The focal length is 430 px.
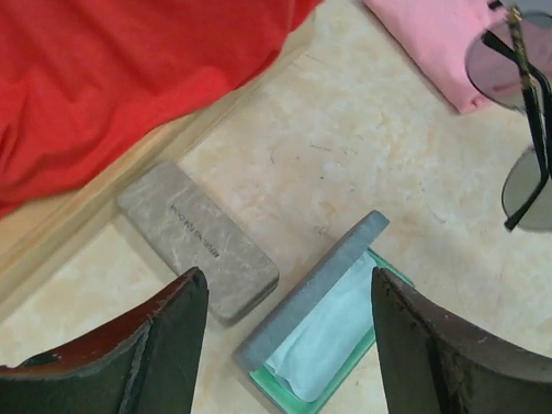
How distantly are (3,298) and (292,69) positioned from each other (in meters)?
0.390

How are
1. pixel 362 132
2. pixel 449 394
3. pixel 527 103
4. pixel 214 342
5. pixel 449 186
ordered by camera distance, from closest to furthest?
pixel 449 394
pixel 527 103
pixel 214 342
pixel 449 186
pixel 362 132

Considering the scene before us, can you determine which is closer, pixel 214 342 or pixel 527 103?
pixel 527 103

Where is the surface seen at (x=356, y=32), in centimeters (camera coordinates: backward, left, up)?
(-57.3, -10.6, 23.1)

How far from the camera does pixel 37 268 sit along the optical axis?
370 mm

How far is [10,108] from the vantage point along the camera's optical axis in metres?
0.373

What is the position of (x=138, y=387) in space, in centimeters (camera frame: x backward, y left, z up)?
(-8.2, 2.7, -3.5)

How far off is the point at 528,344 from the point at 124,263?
381mm

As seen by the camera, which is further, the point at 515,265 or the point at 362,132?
the point at 362,132

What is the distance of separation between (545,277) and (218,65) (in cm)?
38.3

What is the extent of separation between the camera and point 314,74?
53.3 centimetres

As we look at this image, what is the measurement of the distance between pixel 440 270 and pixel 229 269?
20.5 cm

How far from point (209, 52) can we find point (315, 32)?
0.692ft

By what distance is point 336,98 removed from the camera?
51.5 cm

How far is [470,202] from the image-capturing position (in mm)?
451

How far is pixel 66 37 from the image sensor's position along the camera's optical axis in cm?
37.2

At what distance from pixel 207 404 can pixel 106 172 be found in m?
0.220

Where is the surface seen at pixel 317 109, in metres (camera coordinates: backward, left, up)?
(-0.505, -0.049, 0.114)

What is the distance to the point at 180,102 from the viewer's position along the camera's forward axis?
425 millimetres

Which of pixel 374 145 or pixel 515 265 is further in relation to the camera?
pixel 374 145

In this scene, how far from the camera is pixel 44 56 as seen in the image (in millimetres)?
378

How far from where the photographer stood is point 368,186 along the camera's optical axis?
1.494ft

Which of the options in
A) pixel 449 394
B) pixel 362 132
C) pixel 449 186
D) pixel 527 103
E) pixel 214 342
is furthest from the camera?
pixel 362 132
